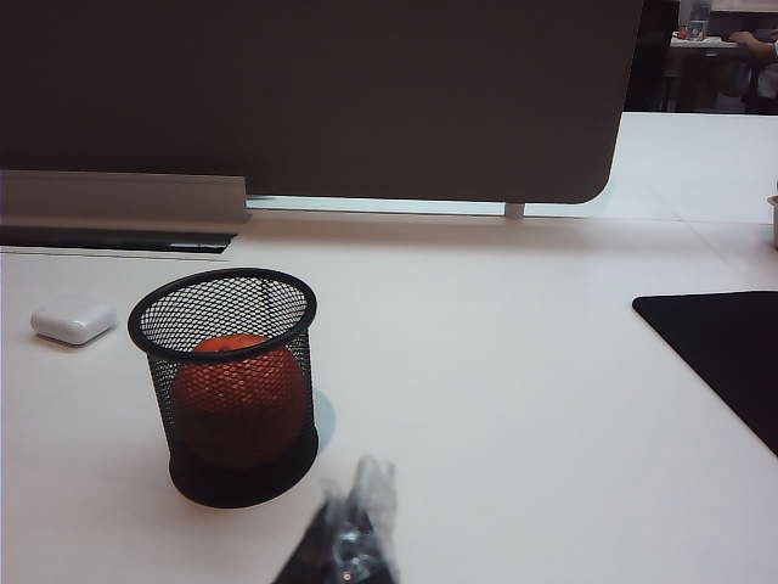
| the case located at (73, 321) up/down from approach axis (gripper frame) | down by 0.156 m |
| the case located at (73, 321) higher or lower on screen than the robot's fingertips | higher |
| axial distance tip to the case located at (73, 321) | 0.276 m |
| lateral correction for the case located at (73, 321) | left |
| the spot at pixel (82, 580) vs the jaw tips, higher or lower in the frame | lower |
